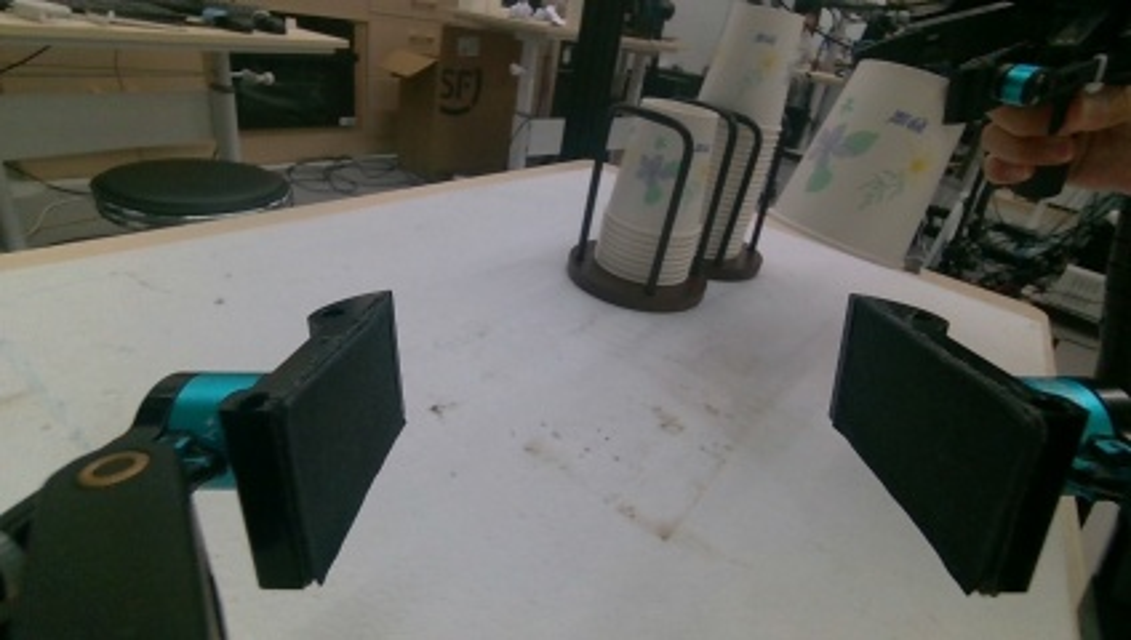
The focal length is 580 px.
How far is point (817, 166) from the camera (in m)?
0.273
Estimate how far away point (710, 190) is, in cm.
42.8
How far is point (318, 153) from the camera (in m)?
2.746
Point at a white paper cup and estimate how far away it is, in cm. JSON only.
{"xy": [857, 193], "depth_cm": 26.0}
